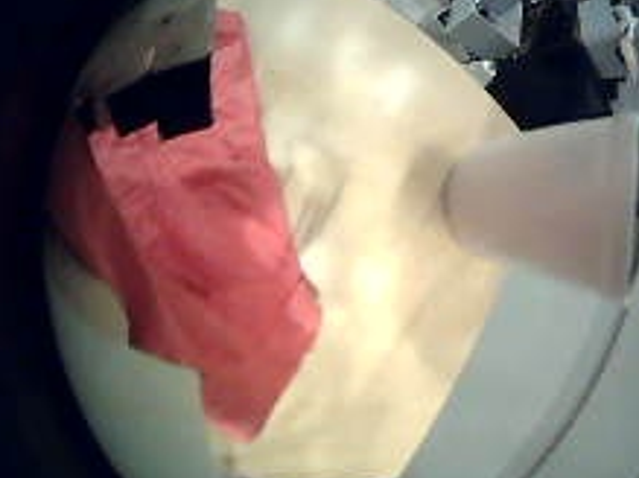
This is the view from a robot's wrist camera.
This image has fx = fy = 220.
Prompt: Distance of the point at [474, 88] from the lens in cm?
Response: about 21.5 cm

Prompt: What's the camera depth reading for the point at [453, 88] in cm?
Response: about 21.6 cm

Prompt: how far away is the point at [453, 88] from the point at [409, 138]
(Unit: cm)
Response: about 10.5 cm

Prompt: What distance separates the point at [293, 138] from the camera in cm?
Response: about 22.2 cm

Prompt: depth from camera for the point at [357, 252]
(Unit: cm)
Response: about 24.4 cm

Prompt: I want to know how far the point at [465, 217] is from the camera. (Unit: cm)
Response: about 19.8 cm

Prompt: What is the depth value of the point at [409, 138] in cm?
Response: about 22.6 cm

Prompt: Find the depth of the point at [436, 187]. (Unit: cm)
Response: about 23.7 cm

